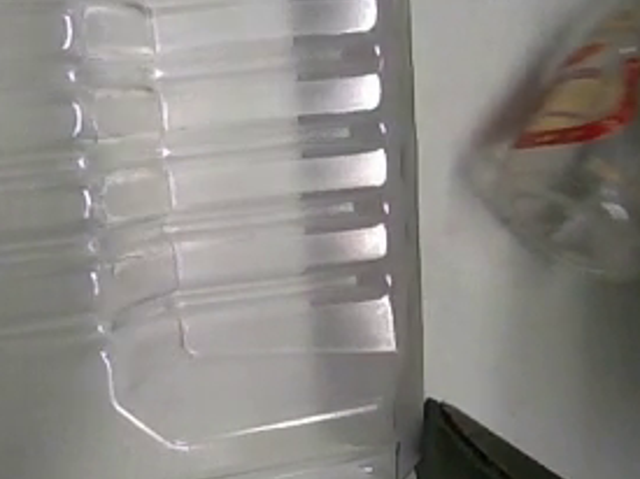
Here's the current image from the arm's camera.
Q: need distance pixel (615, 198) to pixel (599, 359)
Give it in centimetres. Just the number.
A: 9.2
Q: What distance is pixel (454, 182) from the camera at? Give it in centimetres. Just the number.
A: 32.0
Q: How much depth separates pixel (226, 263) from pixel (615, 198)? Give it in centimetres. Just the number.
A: 14.1
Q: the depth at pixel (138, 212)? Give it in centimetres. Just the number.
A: 13.8
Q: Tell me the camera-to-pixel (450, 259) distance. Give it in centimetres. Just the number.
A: 32.4
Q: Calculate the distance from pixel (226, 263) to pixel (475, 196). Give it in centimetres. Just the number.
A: 19.2
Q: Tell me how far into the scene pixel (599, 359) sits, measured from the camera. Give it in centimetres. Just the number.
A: 35.7
